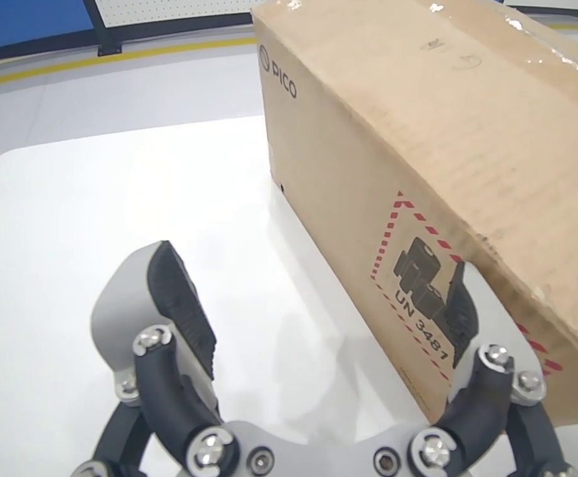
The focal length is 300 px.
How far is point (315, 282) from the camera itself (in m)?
0.274

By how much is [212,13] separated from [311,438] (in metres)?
2.392

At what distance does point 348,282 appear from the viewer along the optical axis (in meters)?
0.250

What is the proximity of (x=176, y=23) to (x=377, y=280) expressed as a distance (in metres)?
2.336

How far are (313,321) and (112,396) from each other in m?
0.160

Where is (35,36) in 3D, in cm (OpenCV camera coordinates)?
(-142.7, -113.1, 176.3)

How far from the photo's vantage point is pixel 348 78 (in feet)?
0.470

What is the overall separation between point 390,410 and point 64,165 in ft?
1.426

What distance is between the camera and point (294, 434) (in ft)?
0.656

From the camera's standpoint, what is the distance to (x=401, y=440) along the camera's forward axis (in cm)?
5.5

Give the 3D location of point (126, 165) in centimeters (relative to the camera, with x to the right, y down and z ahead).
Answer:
(-19.2, -8.6, 37.8)

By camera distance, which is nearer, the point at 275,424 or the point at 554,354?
the point at 554,354

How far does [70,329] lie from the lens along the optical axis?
260 millimetres

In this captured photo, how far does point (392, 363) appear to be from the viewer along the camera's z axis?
0.226m

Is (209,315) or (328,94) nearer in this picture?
(328,94)

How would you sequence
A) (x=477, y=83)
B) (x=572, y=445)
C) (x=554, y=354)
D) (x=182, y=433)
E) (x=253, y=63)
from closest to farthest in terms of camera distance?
(x=182, y=433) → (x=554, y=354) → (x=477, y=83) → (x=572, y=445) → (x=253, y=63)

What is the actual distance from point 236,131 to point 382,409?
36.3 centimetres

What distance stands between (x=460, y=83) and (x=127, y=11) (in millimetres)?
2328

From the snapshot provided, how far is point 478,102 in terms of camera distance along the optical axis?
123 mm

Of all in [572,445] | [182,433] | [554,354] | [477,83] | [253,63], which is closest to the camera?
[182,433]

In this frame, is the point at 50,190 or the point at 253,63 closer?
the point at 50,190

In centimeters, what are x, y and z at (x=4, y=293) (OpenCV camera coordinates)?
(-25.4, 4.9, 28.2)

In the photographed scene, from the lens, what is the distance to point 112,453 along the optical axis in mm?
69
